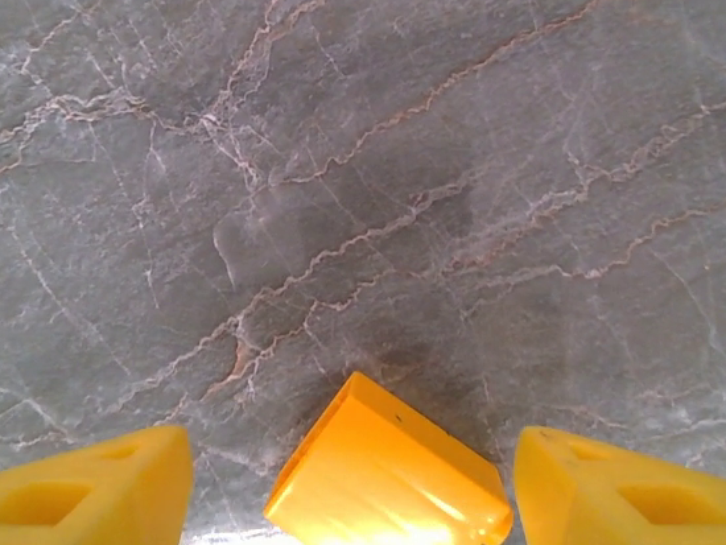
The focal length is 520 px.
Along the viewing direction, how far away is the spot at column 304, row 325? Reply in plain English.

About 0.114 m.

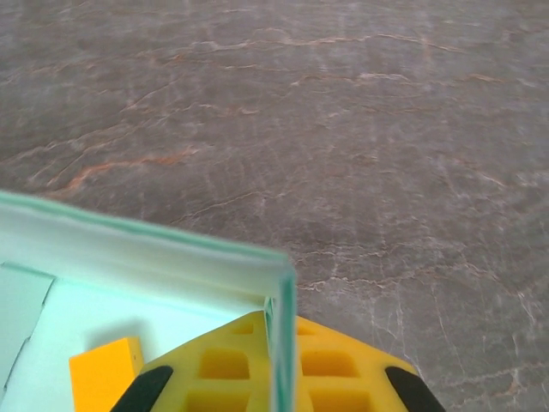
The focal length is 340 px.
Along the viewing direction, how far away is the spot at column 102, row 199? Reply in plain English.

About 0.223 m.

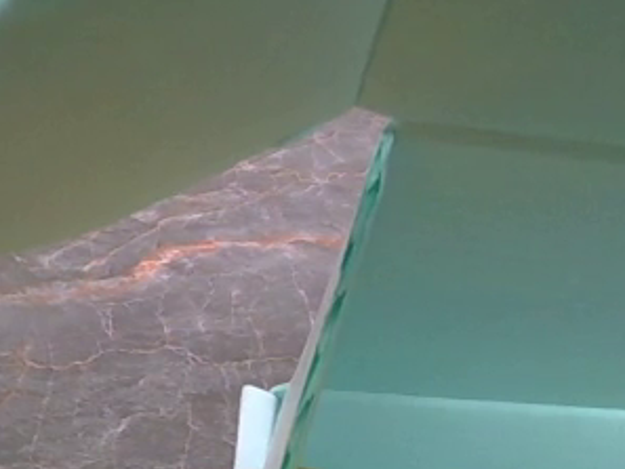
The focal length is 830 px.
Along the viewing direction, how far away is the spot at column 49, row 297? Reply in plain English.

About 0.234 m.

